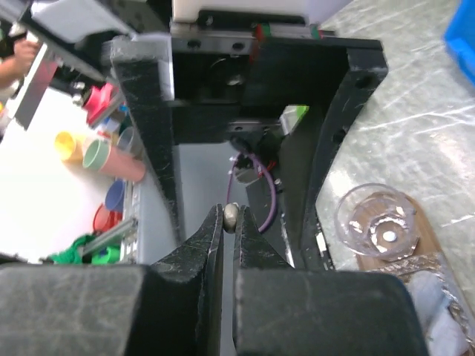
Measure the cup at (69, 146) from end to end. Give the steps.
True size ≈ 22.9 cm
Opposite edges: (69, 132), (69, 161)
Size in pixels = 161 - 132 = 29 px
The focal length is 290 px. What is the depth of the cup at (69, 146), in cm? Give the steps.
Distance = focal length * true size / size in pixels = 290 * 22.9 / 29 = 229.0 cm
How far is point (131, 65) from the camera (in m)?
0.11
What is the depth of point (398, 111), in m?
0.47
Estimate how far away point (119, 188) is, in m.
2.32
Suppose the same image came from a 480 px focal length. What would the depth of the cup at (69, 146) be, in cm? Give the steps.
Distance = focal length * true size / size in pixels = 480 * 22.9 / 29 = 379.0 cm
